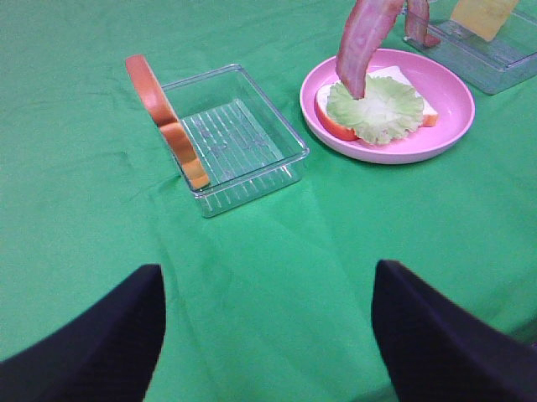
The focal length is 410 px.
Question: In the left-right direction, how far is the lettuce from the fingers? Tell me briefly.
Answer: 0.143 m right to line up with the lettuce.

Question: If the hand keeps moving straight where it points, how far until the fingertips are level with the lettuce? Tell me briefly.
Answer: Close to 0.388 m.

